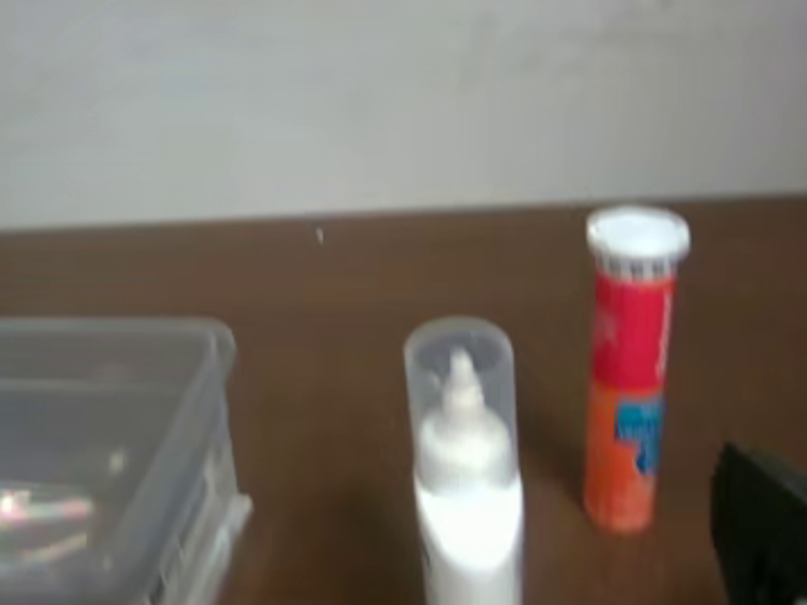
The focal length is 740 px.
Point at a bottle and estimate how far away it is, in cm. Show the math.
Pixel: (458, 346)
Edges: (414, 483), (519, 476)
Span in pixels = sqrt((519 - 414)^2 + (483 - 476)^2) = 105 px
Physical span: about 3.0 cm
Distance = focal length * physical span / span in pixels = 740 * 3.0 / 105 = 21.1 cm
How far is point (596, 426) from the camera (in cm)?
30.0
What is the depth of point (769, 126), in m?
0.572
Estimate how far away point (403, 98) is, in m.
0.610
